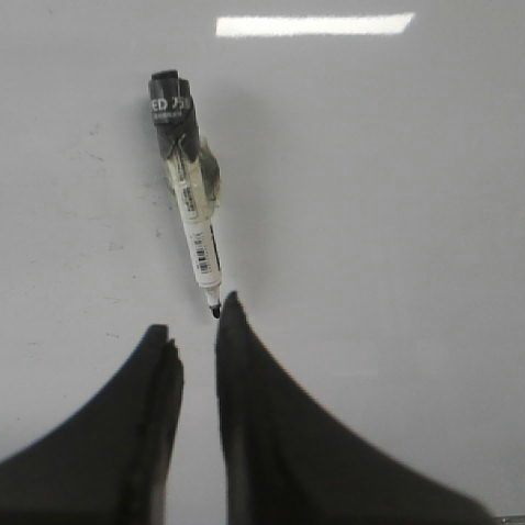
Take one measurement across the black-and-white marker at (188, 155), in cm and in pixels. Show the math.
Actual size ≈ 11.0 cm
Edge pixels: (165, 70), (221, 277)
Apparent size = sqrt((221 - 165)^2 + (277 - 70)^2) = 214 px
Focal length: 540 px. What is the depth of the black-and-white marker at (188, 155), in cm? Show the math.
Distance from the camera = focal length * actual size / apparent size = 540 * 11.0 / 214 = 27.8 cm
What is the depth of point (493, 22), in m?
0.272
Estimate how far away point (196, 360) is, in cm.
33.0
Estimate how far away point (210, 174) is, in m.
0.277
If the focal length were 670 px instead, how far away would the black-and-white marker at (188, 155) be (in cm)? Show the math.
Distance from the camera = focal length * actual size / apparent size = 670 * 11.0 / 214 = 34.4 cm
